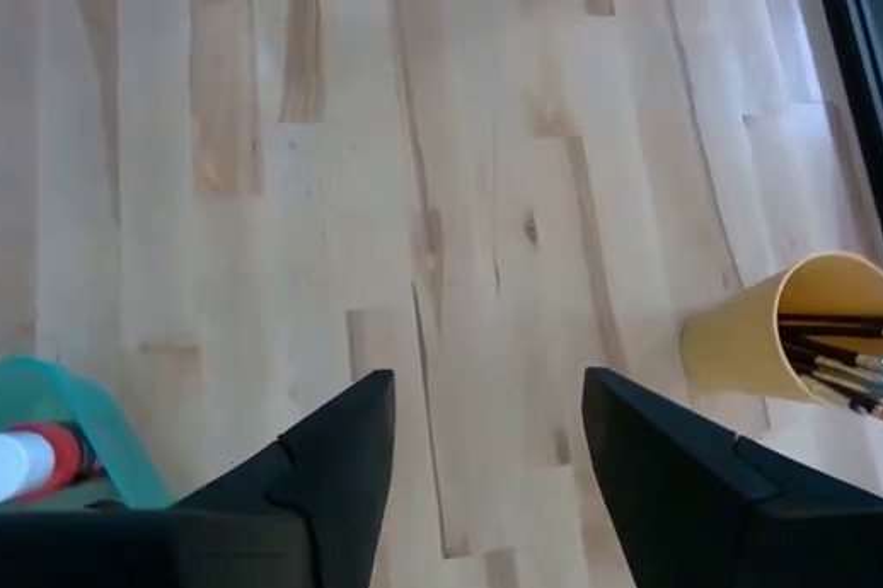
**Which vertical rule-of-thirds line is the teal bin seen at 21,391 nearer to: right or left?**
left

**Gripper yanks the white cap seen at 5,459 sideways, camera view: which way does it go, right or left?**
right

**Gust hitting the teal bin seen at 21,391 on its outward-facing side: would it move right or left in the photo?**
right

